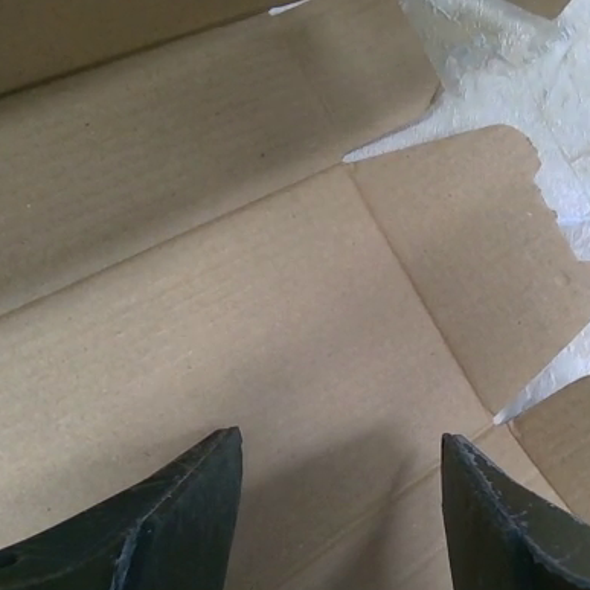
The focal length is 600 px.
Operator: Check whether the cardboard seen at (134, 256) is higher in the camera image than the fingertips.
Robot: yes
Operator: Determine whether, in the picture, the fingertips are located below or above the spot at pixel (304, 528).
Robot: above
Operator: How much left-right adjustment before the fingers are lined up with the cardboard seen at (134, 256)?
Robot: 2.1 inches left
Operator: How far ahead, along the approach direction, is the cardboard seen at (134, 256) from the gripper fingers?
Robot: 1.5 inches
